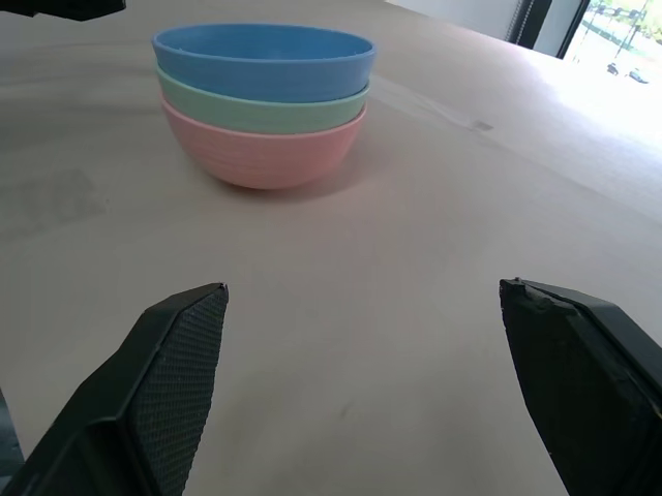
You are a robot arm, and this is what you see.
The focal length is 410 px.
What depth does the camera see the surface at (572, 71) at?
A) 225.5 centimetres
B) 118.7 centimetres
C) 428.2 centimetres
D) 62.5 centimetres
D) 62.5 centimetres
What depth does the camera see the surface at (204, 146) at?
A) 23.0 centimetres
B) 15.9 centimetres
A) 23.0 centimetres
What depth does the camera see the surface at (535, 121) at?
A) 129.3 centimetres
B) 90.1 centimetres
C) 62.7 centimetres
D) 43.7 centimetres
D) 43.7 centimetres
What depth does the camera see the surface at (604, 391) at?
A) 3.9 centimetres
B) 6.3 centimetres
B) 6.3 centimetres
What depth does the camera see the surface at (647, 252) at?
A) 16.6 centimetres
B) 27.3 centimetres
B) 27.3 centimetres
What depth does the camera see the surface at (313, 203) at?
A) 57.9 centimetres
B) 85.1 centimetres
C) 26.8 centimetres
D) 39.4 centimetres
C) 26.8 centimetres
